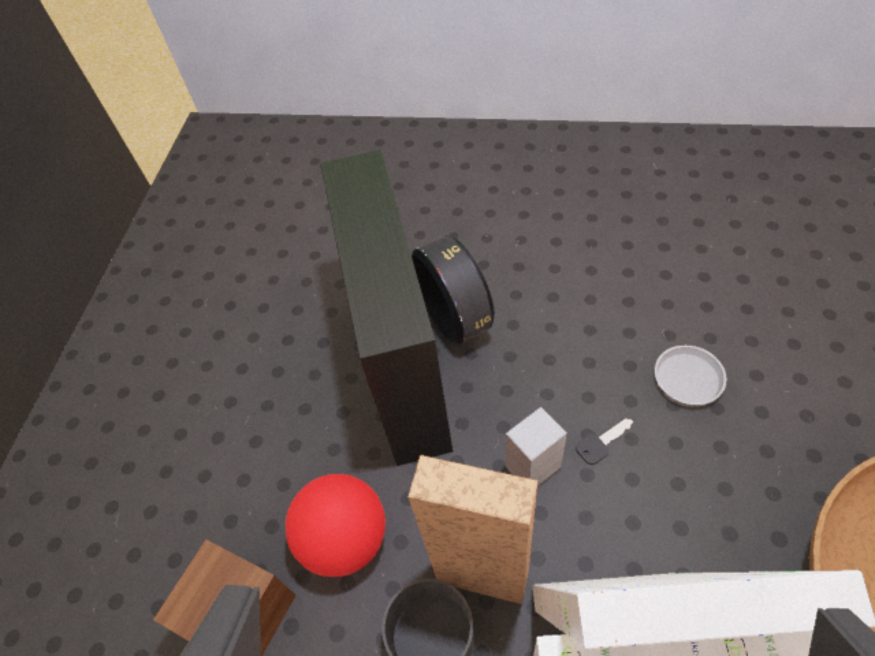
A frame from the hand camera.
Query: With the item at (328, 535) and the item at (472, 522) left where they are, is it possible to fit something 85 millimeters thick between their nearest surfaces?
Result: no
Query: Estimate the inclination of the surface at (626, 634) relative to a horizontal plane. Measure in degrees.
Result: approximately 14 degrees
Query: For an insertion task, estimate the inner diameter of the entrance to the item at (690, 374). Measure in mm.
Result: approximately 50 millimeters
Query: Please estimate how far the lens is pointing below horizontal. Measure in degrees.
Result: approximately 55 degrees
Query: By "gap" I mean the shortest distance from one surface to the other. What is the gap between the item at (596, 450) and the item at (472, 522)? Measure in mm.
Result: approximately 91 millimeters
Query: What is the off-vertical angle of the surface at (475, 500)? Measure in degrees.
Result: approximately 90 degrees
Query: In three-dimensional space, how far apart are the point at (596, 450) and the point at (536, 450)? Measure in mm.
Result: approximately 78 millimeters
